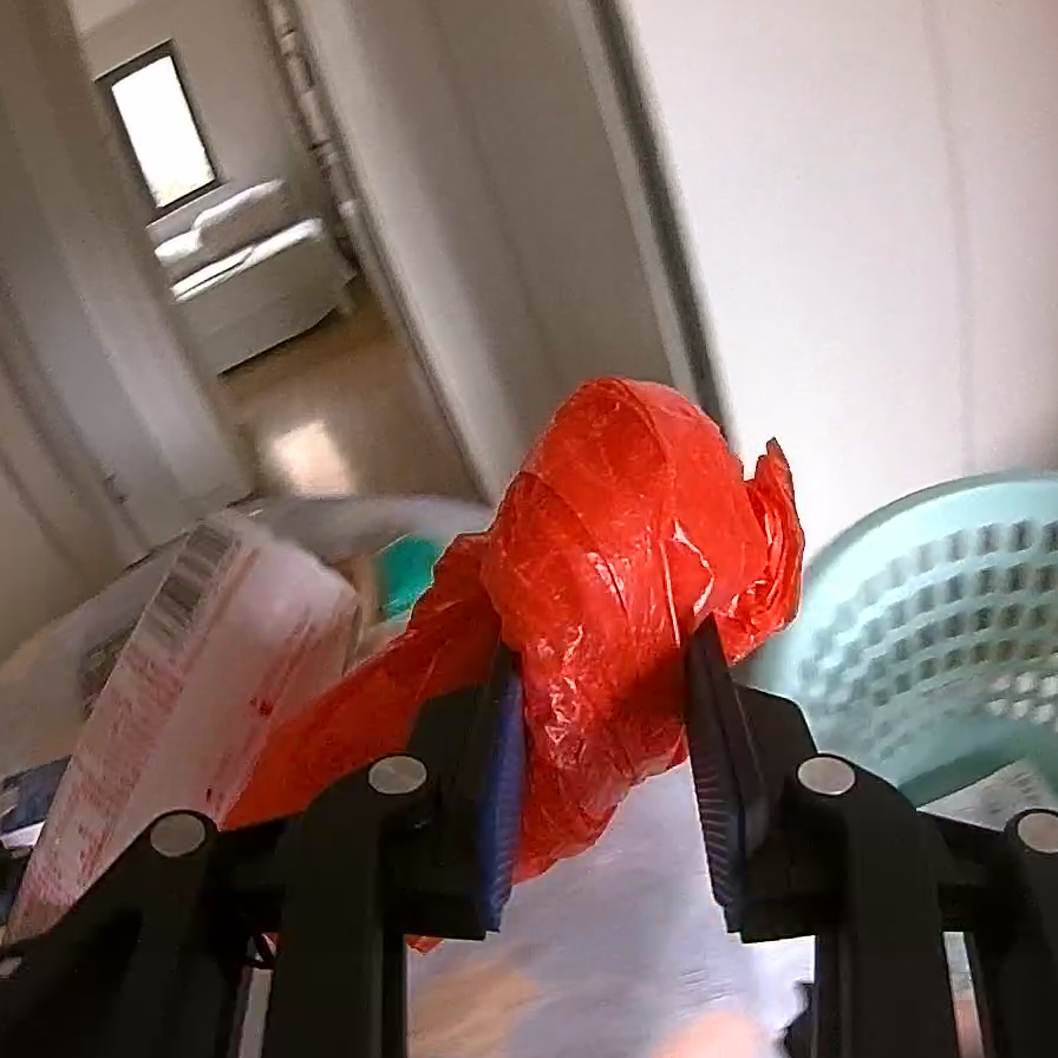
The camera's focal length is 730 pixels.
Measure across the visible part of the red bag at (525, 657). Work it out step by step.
Real size ≈ 5.1 cm
Endpoints: (434, 577), (658, 773)
Apparent size = sqrt((658 - 434)^2 + (773 - 577)^2) = 298 px
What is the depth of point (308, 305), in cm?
357.5
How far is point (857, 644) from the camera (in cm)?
37.5
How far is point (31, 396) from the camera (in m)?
1.807
